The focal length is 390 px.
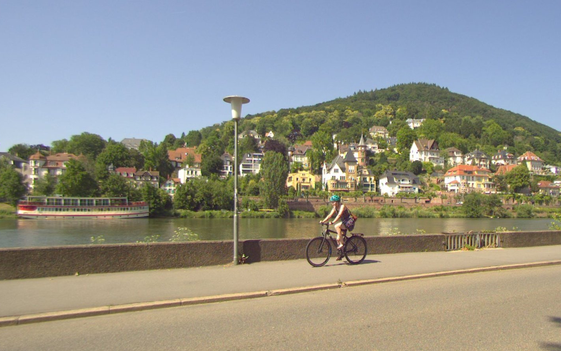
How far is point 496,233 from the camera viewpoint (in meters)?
14.1

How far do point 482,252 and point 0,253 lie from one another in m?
12.4

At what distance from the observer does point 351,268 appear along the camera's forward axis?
8958 mm

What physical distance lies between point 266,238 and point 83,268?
4.11 m

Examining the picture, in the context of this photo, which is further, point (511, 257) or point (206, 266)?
point (511, 257)

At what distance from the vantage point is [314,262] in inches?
374

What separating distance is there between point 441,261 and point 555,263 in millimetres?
3553

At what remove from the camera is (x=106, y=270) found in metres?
8.50

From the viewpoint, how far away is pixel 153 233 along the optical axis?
1019 cm

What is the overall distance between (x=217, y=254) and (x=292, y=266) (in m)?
1.88

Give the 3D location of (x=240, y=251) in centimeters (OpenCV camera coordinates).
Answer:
(-99, 182, 973)

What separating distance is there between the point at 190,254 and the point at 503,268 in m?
7.75

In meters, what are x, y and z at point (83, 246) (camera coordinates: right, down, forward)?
(-4.05, 1.43, 8.41)

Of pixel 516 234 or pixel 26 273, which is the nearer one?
pixel 26 273

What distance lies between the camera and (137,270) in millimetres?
8661

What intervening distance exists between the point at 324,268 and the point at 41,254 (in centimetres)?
582

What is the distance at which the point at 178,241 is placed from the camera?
9.19 m

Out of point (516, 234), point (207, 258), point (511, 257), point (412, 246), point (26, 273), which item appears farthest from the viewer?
point (516, 234)

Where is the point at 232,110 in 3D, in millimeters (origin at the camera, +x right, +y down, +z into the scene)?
(-1158, -1533, 9802)

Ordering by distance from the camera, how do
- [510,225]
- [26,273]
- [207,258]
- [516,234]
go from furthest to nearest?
[510,225] → [516,234] → [207,258] → [26,273]

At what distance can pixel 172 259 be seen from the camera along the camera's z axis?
360 inches

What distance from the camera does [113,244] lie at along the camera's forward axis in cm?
864

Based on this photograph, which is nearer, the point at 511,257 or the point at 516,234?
the point at 511,257
